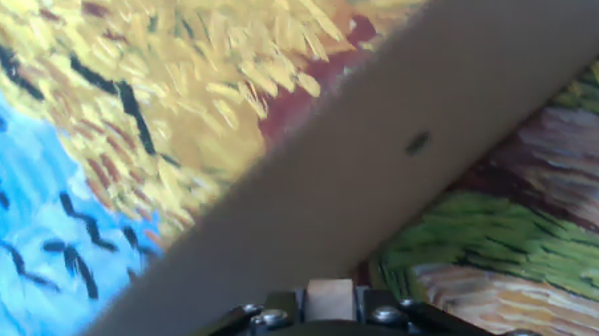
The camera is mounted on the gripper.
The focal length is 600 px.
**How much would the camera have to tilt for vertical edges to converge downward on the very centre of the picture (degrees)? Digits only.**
11

